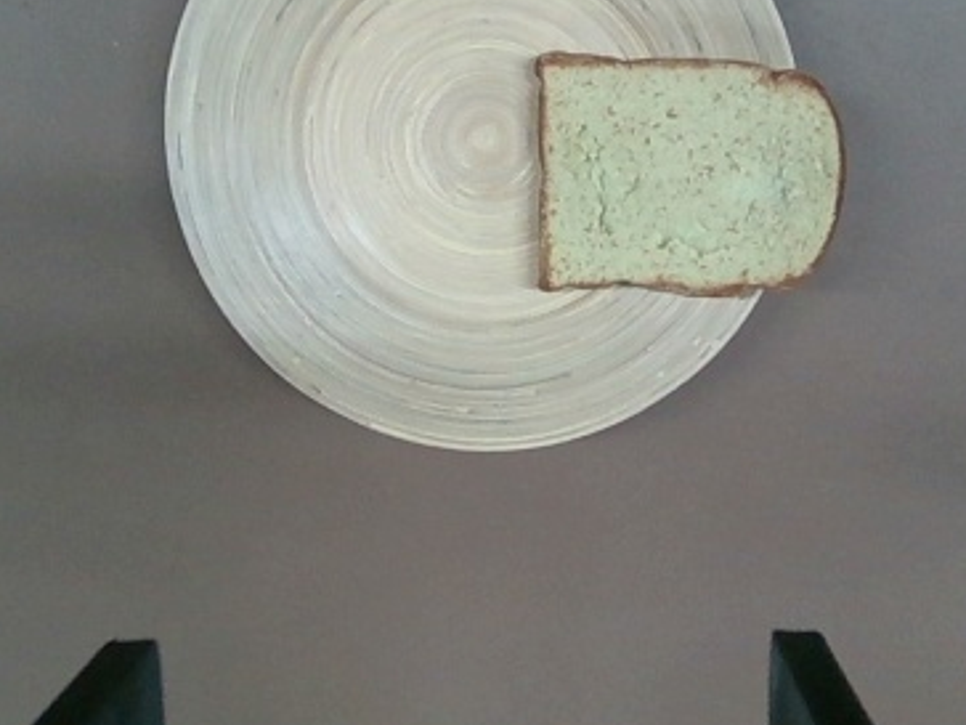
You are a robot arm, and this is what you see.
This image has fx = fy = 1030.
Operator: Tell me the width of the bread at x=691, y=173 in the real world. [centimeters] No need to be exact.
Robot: About 14 centimeters
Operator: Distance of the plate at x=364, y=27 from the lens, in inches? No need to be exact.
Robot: About 20 inches
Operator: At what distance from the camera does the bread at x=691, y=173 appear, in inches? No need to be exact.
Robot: About 19 inches
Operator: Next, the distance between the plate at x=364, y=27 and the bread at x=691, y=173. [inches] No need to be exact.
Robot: About 7 inches
